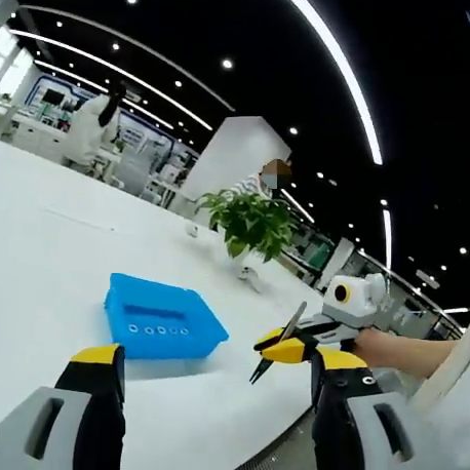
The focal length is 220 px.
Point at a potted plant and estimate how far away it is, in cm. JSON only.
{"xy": [257, 223], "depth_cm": 75.1}
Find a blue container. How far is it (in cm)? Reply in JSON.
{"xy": [159, 320], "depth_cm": 33.0}
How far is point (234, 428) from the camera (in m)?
0.20
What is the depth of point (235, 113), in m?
3.50
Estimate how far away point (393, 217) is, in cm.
311.6
